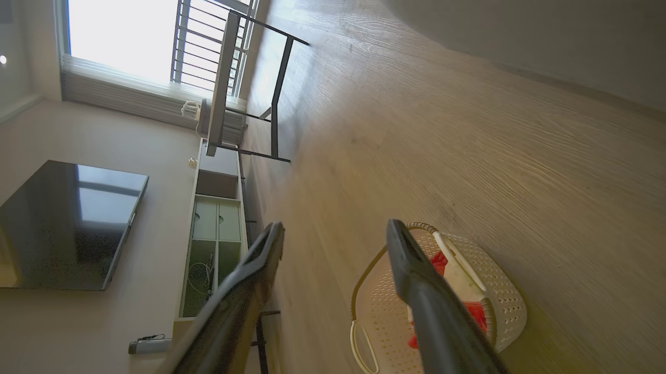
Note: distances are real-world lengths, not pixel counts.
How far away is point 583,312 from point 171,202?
261.1cm

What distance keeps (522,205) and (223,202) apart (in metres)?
1.88

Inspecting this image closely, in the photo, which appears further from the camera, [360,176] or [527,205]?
[360,176]

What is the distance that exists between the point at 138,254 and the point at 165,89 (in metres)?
2.40

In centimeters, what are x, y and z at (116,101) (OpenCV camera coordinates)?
(-263.5, -104.7, 311.8)

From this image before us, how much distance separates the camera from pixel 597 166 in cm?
34.6

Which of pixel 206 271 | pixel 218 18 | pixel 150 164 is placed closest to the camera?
pixel 206 271

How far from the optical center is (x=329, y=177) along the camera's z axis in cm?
108.5

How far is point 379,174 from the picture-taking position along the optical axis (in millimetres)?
789

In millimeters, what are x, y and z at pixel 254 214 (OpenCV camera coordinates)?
(-671, 244, 2262)

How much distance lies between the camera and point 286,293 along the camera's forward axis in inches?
53.55

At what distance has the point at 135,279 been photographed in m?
1.65

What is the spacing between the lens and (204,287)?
1523 millimetres

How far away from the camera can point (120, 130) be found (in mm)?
2871

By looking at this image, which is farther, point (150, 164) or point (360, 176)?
point (150, 164)

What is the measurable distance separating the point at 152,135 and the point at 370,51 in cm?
304.4

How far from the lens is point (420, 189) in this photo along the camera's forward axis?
24.93 inches

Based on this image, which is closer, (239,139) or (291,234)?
(291,234)

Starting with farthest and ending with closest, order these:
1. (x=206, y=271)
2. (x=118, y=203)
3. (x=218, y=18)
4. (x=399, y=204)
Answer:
(x=218, y=18) → (x=118, y=203) → (x=206, y=271) → (x=399, y=204)

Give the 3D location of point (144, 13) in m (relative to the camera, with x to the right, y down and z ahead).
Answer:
(-2.173, -2.022, 2.930)

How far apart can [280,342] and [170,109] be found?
3.24 m

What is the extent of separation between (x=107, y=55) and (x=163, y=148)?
1.45 m

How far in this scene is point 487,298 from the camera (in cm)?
32.2
